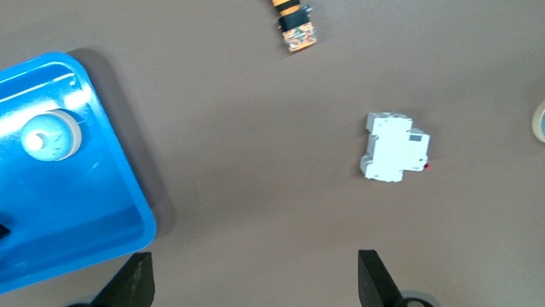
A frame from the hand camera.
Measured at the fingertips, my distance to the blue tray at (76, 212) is 406 millimetres.
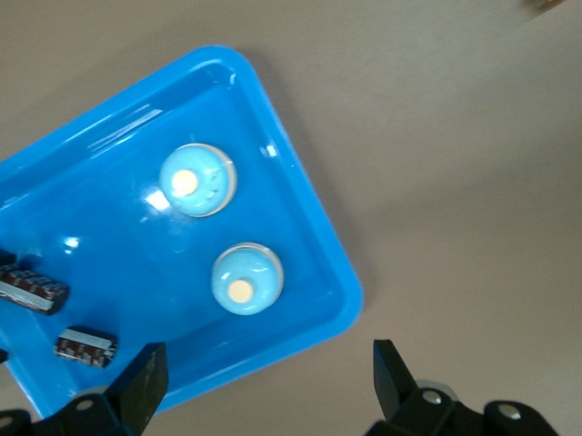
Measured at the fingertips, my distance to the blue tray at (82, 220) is 259 millimetres.
